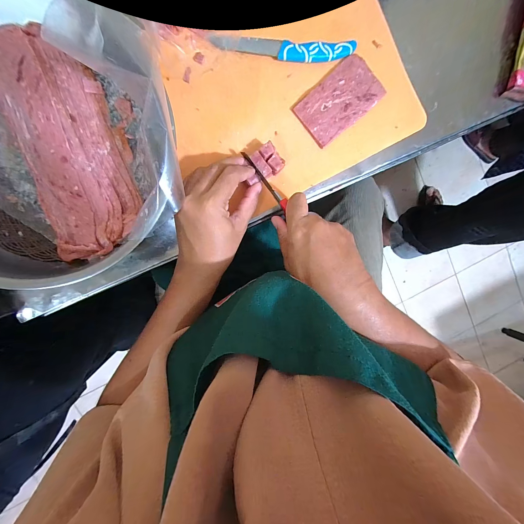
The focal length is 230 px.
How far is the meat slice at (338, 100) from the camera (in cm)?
29.4
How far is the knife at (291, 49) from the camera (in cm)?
28.1
